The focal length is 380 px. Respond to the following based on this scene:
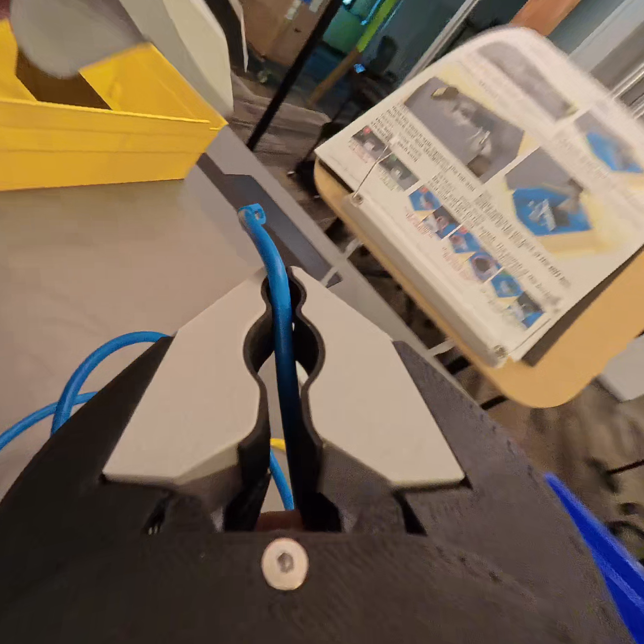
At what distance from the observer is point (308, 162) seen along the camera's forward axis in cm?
261.2

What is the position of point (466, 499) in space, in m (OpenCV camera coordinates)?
(0.023, 0.028, 0.066)

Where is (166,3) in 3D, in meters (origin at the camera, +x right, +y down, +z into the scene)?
(-0.045, -0.093, 0.101)

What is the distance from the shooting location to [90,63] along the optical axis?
11.4 cm

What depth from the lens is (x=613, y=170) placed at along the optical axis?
0.426 m

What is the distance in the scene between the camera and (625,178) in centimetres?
42.7

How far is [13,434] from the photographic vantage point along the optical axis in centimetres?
20.7

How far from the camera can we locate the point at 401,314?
93.02 inches

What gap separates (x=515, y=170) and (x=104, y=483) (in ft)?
1.499

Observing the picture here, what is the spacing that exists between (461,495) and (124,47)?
0.497ft

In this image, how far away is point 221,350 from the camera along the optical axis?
8.9 cm

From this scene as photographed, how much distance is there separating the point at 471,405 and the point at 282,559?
4.8cm

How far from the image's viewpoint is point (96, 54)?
112mm

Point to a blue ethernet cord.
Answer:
(274, 274)
